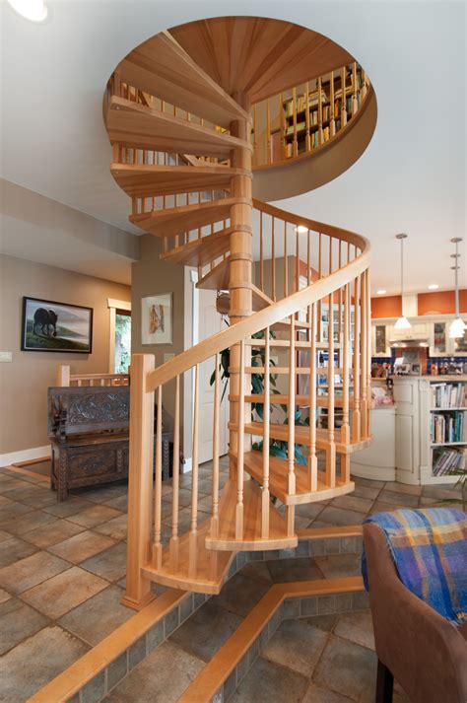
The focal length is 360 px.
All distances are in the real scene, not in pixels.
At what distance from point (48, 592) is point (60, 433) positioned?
1.54 metres

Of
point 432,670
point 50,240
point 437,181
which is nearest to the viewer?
point 432,670

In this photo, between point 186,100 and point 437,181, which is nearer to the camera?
point 186,100

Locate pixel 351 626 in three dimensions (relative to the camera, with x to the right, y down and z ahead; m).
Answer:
(0.61, 1.42, 1.87)

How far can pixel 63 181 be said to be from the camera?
3059 mm

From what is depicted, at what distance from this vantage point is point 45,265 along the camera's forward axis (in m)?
4.69

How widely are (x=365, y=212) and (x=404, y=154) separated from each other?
95 cm

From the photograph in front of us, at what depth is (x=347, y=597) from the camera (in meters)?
2.00

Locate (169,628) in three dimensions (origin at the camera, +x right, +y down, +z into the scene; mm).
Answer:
(-290, 1265, 1652)

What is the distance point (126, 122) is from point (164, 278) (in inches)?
86.1

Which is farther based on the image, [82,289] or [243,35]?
[82,289]

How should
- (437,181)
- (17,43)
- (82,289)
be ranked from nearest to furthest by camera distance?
(17,43)
(437,181)
(82,289)

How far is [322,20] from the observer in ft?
5.25

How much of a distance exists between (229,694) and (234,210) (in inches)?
95.5

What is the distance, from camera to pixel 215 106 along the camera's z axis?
2.19 meters

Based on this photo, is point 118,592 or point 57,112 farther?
point 57,112

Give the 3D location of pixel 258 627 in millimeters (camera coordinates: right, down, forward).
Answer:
(117, 1287, 1688)

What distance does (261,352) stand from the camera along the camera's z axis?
294 cm

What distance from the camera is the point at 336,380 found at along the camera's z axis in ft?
15.2

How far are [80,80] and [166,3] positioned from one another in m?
0.72

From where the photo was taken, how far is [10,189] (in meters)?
3.10

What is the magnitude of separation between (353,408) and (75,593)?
1684 millimetres

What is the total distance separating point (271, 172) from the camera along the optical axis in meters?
3.32
